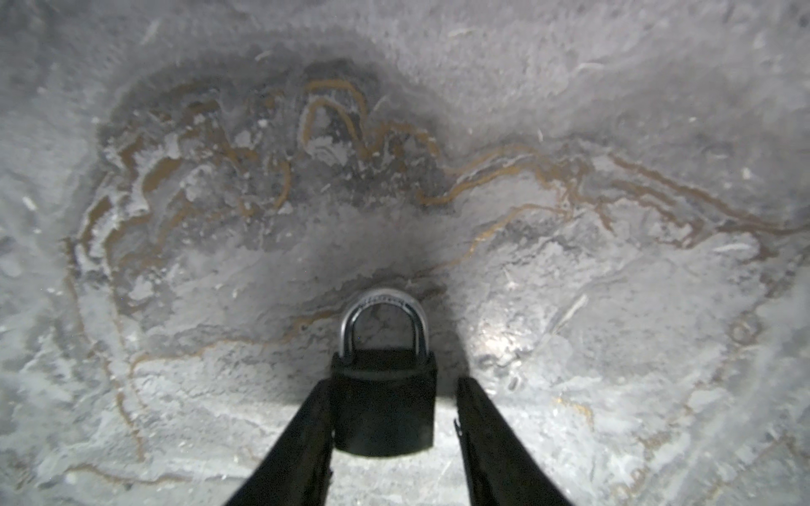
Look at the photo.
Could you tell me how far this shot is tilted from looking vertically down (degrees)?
18

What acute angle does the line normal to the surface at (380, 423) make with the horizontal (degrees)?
82

